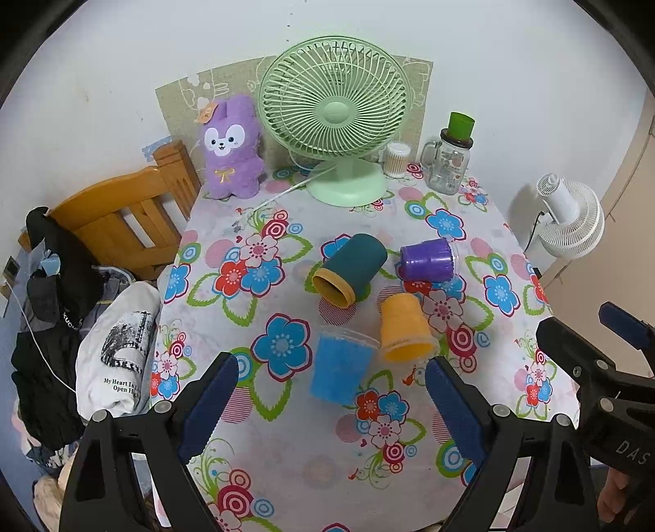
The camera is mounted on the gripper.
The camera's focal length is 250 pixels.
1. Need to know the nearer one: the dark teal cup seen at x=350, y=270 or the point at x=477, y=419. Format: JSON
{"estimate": "point at x=477, y=419"}
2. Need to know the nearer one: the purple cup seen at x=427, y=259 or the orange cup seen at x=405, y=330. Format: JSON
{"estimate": "orange cup"}
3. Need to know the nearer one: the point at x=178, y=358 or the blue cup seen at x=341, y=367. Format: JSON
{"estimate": "blue cup seen at x=341, y=367"}
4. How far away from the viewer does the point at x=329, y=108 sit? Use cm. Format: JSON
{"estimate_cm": 27.1}
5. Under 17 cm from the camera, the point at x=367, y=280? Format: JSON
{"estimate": false}
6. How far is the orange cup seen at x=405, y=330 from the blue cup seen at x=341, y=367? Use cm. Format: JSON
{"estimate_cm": 8.4}
